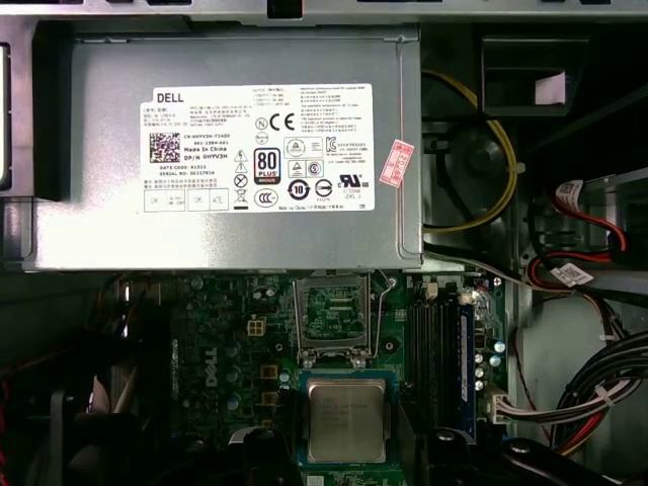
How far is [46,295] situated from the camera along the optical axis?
0.502 ft

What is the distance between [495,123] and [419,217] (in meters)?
0.10

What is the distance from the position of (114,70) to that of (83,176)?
37mm

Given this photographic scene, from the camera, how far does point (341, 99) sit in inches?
5.23

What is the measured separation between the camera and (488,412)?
253 mm

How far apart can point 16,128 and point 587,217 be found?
0.25 meters

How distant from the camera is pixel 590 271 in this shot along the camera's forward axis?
197 millimetres

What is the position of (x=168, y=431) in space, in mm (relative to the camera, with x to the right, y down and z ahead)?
(-88, 104, 223)

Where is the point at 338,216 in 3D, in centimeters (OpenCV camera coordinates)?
(0.5, -1.0, 13.3)

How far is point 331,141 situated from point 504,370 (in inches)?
8.70

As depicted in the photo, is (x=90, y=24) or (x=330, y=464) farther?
(x=330, y=464)

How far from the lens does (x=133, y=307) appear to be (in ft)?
0.75

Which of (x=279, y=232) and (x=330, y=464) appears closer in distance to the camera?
(x=279, y=232)

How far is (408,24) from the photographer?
0.13m

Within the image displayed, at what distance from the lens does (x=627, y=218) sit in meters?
0.28

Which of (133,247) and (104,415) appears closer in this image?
(133,247)

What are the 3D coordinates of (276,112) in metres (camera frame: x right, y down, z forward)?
(-0.016, -0.045, 0.133)

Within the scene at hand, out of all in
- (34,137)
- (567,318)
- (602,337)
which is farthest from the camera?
(567,318)

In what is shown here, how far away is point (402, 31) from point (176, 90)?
0.255 feet

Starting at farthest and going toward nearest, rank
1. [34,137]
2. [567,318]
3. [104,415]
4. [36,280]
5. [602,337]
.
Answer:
[567,318] > [602,337] > [104,415] > [36,280] > [34,137]

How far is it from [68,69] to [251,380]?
0.21 metres

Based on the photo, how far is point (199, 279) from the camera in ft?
0.90

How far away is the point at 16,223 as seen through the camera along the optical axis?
0.425ft
